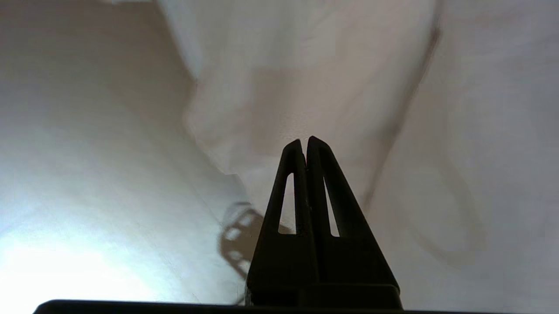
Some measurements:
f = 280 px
Estimate how far from the lens the spot at pixel 176,145 is.
A. 132.0 centimetres B. 85.6 centimetres C. 203.3 centimetres
Answer: B.
I'm wondering how far the spot at pixel 198,242 is from the spot at pixel 188,185.
A. 18.6 centimetres B. 8.6 centimetres
Answer: A.
How far does the spot at pixel 108,49 lie from the point of view of this shot?
A. 39.5 centimetres B. 82.4 centimetres
Answer: B.
How much is the distance from the spot at pixel 164,134 to the spot at pixel 226,215?
A. 239.8 centimetres B. 30.9 centimetres C. 121.1 centimetres D. 61.2 centimetres
Answer: B.
how far is it the spot at pixel 176,145 to the spot at pixel 22,216
A. 106.4 centimetres B. 54.4 centimetres
Answer: B.
What's the range from the camera to the spot at pixel 226,215?
A. 50.5 centimetres B. 87.9 centimetres
Answer: B.
How far is the spot at pixel 22,216 from where the picture was taken?
A. 88.5 centimetres B. 48.9 centimetres
Answer: A.
